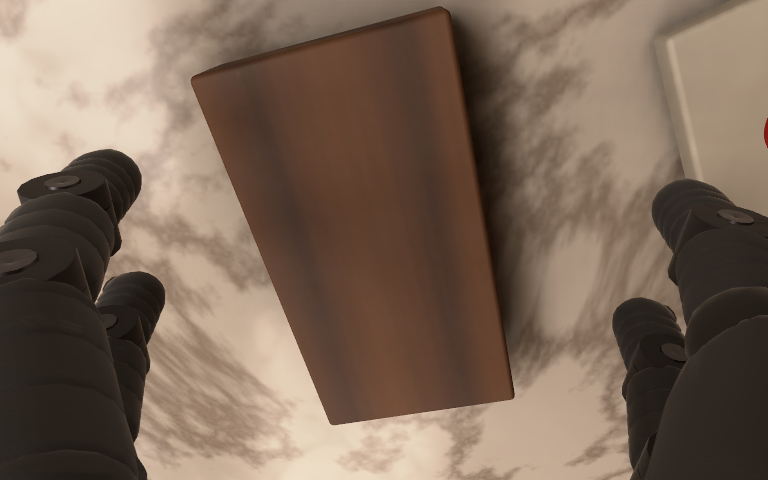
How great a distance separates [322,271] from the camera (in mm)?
176

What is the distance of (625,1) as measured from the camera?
0.515 ft

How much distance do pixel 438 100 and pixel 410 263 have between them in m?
0.06

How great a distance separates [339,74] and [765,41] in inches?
5.14

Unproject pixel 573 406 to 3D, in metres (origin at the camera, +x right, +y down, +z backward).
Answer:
(0.092, 0.081, -0.238)

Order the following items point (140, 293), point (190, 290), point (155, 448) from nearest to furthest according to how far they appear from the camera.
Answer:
point (140, 293)
point (190, 290)
point (155, 448)

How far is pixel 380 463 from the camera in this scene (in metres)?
0.26

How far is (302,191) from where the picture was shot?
0.531 ft

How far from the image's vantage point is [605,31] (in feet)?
0.53

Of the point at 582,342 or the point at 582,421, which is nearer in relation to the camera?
the point at 582,342

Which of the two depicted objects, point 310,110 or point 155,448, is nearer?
point 310,110

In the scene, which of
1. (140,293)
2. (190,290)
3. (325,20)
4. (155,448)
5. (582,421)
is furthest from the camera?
(155,448)

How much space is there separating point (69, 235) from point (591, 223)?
0.17 metres

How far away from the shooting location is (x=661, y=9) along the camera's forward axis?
0.16 m

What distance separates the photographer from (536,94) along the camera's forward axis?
0.562ft

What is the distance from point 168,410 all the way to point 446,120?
206 mm

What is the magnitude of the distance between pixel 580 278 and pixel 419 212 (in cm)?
8.5

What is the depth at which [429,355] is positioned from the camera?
0.627 ft

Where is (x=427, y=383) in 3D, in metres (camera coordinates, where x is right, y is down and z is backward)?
(0.018, 0.058, -0.198)

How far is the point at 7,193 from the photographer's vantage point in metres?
0.20

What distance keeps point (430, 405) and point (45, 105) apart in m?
0.19

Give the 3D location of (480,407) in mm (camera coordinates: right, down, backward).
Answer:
(47, 82, -241)

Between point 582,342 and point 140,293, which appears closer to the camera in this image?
point 140,293
